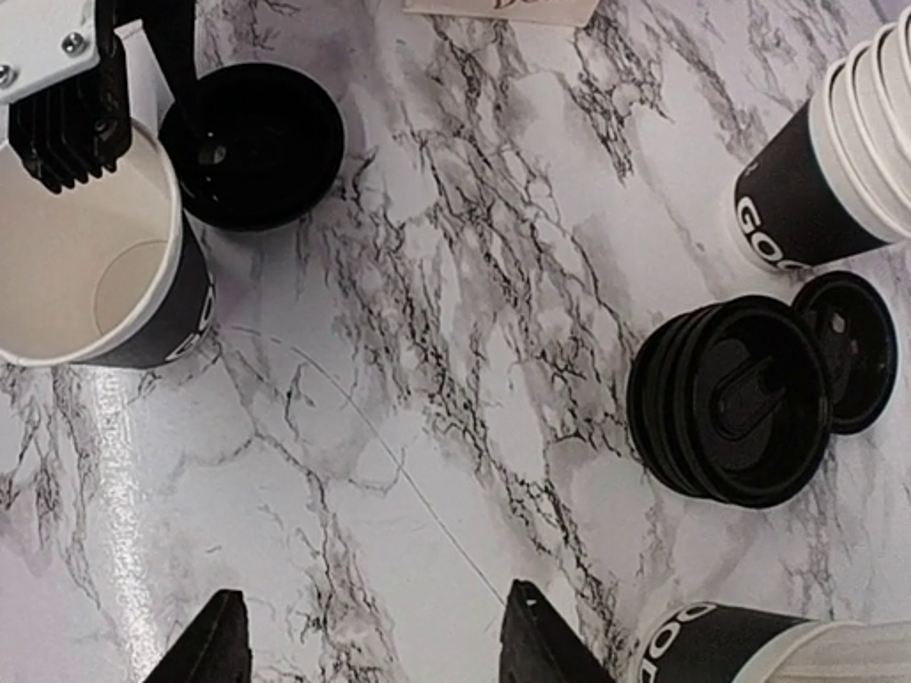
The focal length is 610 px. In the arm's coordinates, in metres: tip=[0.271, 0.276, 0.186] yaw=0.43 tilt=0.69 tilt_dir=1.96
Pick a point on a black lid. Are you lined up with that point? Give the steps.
Black lid: pixel (264, 156)
Going straight down, the gripper lands at: (358, 519)
Error right in the picture ≈ -0.046 m
Error up in the picture ≈ 0.173 m
Picture right, in the arm's axes = (cos(yaw), sin(yaw)) = (cos(0.43), sin(0.43)) = (0.909, 0.417)
Picture up, in the arm's axes = (-sin(yaw), cos(yaw)) = (-0.417, 0.909)
Move = error right * picture right + error up * picture up = -0.046 * (0.909, 0.417) + 0.173 * (-0.417, 0.909) = (-0.114, 0.138) m
Goal = tip + move = (0.271, 0.276) + (-0.114, 0.138) = (0.157, 0.414) m
Length of the move = sqrt((-0.114)^2 + 0.138^2) = 0.179 m
Lined up (within 0.02 m)? 0.179 >= 0.02, so no
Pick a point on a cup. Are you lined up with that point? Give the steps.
Cup: pixel (87, 275)
Going straight down, the gripper lands at: (358, 519)
Error right in the picture ≈ -0.131 m
Error up in the picture ≈ 0.112 m
Picture right, in the arm's axes = (cos(yaw), sin(yaw)) = (cos(0.43), sin(0.43)) = (0.909, 0.417)
Picture up, in the arm's axes = (-sin(yaw), cos(yaw)) = (-0.417, 0.909)
Move = error right * picture right + error up * picture up = -0.131 * (0.909, 0.417) + 0.112 * (-0.417, 0.909) = (-0.166, 0.047) m
Goal = tip + move = (0.271, 0.276) + (-0.166, 0.047) = (0.105, 0.323) m
Length of the move = sqrt((-0.166)^2 + 0.047^2) = 0.173 m
Lined up (within 0.02 m)? 0.173 >= 0.02, so no
